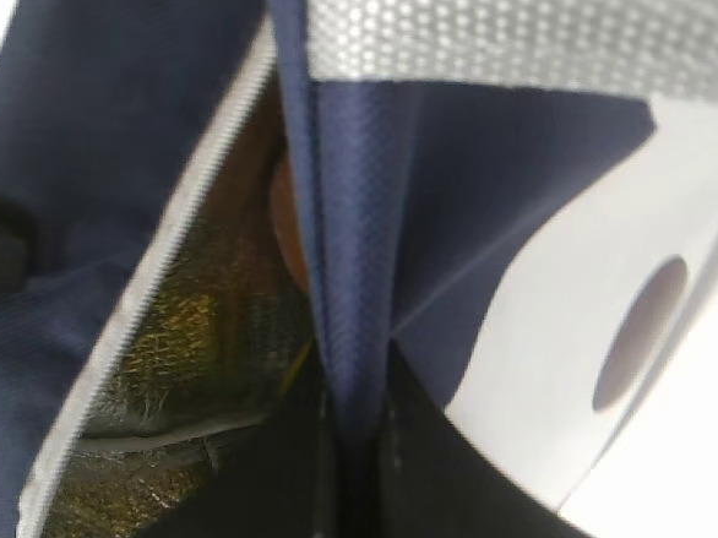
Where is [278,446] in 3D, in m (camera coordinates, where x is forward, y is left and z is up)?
(0.080, 0.011, -0.023)

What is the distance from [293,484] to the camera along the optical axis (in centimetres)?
7.1

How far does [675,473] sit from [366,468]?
22.7 centimetres

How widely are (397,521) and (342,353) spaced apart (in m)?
0.029

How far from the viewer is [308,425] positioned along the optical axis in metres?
0.084

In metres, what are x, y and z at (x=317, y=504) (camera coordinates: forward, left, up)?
(0.067, 0.005, -0.026)

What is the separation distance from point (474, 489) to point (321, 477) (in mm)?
18

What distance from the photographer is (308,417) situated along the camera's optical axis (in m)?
0.087

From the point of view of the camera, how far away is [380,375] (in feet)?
0.308

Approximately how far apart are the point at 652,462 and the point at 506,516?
24.6 cm

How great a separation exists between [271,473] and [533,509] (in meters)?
0.030

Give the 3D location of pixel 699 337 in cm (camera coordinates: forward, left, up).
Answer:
(26.0, -14.5, -2.9)

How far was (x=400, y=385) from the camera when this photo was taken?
96 mm

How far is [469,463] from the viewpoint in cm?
7.6

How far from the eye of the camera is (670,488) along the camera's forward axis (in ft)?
0.875

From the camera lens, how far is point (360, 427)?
0.092 m

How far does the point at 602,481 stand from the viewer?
291 millimetres
